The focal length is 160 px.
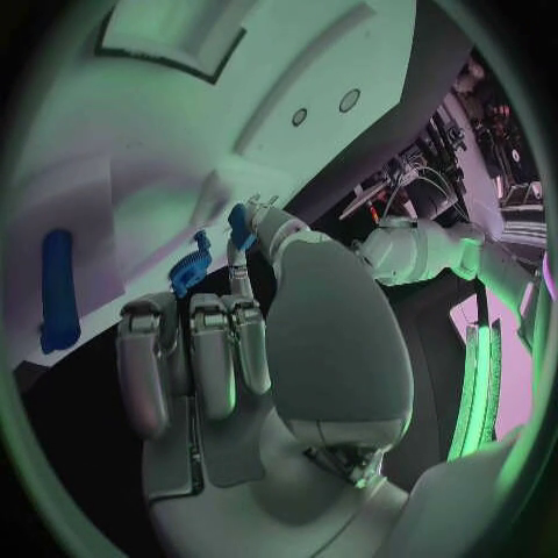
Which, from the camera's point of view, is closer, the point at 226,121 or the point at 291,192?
the point at 226,121

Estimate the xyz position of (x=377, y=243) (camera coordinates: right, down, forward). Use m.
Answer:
(0.164, -0.045, 0.218)

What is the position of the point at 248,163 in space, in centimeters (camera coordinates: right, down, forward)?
(-2.0, -7.0, 10.6)

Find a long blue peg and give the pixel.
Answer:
[56, 290]

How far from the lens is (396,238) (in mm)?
213

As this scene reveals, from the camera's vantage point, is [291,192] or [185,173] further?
[291,192]

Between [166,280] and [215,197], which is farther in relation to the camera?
[166,280]

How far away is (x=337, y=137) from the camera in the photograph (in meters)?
0.14

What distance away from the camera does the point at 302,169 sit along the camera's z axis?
16.2cm

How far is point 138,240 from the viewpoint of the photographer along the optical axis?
8.7cm

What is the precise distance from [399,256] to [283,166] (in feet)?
0.73

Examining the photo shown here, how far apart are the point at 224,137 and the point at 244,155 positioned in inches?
0.78

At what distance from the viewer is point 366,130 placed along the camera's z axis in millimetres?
153

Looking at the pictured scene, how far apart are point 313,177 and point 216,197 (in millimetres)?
152

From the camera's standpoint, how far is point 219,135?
7.2 cm

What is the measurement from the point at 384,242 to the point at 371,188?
1250 mm

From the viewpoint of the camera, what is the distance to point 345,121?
114mm

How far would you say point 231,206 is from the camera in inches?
5.57
